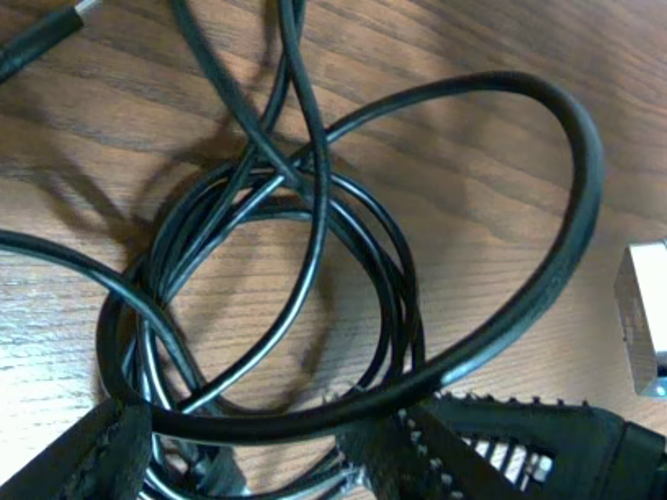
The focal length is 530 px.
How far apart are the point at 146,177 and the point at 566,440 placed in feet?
0.426

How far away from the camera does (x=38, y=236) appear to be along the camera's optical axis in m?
0.127

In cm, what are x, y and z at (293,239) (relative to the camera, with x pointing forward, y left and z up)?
(18.4, 1.4, 0.4)

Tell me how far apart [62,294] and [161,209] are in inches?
1.41

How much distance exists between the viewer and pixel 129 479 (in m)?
0.065

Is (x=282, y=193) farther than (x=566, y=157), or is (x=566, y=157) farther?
(x=566, y=157)

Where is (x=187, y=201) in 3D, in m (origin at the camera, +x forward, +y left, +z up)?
(0.148, 0.042, 0.014)

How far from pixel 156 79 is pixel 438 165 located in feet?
0.421

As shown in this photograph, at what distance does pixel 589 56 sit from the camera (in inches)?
11.47

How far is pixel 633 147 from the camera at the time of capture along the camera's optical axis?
352mm

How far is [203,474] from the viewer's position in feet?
0.525

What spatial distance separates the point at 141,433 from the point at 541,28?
25.5cm

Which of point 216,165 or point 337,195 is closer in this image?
point 216,165

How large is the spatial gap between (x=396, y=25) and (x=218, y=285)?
0.113m

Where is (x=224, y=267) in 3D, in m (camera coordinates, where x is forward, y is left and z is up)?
(0.168, 0.035, -0.005)

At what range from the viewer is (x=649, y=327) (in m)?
0.159

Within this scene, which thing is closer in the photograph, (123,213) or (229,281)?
(123,213)

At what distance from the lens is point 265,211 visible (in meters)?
0.168

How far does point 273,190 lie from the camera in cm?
16.1

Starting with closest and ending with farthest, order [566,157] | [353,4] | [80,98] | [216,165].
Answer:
[80,98] < [216,165] < [353,4] < [566,157]

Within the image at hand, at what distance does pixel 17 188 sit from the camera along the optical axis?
12.1 cm

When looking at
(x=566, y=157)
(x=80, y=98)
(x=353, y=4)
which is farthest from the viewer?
(x=566, y=157)

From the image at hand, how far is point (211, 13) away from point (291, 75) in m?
0.031
